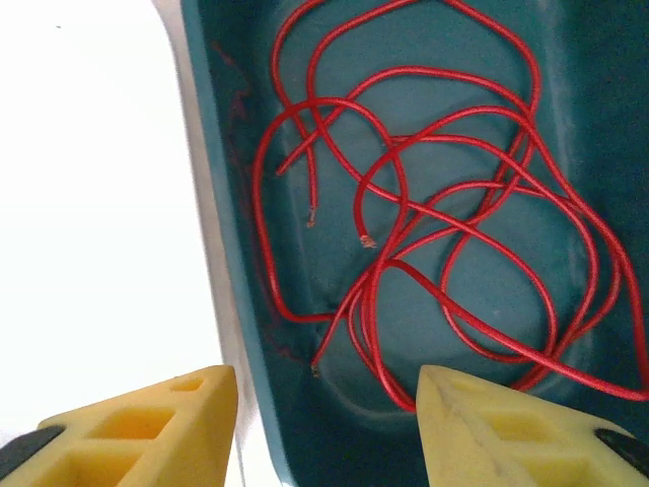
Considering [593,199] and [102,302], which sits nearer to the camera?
[593,199]

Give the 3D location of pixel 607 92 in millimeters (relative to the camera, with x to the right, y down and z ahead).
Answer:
(113, -60, 156)

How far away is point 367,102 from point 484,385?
139mm

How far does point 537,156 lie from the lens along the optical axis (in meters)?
0.181

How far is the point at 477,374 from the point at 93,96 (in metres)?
0.226

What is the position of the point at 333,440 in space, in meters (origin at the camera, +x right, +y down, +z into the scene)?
(0.005, 0.089, 0.180)

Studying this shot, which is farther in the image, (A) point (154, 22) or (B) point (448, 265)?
(B) point (448, 265)

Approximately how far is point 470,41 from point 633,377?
0.162 m

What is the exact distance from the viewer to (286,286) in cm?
17.6

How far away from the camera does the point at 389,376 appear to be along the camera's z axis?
188 mm

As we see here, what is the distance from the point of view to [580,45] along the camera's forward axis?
16.4 cm

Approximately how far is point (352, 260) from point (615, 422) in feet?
0.434

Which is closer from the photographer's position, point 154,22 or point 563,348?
point 154,22

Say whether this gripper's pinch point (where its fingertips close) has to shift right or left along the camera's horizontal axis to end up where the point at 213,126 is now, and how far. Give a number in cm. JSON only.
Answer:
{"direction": "left", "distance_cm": 3.5}

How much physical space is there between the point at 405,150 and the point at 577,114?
0.075m

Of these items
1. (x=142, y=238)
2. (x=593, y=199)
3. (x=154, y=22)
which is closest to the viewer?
(x=154, y=22)

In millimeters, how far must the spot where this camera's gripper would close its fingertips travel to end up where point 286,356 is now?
66

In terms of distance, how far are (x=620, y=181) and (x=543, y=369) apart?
0.299 feet

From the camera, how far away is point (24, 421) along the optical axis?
20.4cm

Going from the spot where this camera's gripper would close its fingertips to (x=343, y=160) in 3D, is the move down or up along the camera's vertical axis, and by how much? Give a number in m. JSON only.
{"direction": "up", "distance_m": 0.068}

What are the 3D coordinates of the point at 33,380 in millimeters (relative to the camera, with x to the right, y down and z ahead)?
(-147, 70, 202)

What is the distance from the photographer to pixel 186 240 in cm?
19.2

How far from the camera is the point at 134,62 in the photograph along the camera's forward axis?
0.179 meters

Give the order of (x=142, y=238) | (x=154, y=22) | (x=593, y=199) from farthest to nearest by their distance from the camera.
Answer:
(x=142, y=238) > (x=593, y=199) > (x=154, y=22)

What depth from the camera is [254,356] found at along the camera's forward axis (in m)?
0.133

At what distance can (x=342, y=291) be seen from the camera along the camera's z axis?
0.193m

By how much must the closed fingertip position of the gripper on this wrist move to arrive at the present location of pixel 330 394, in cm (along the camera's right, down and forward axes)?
(0.2, 4.1, 10.3)
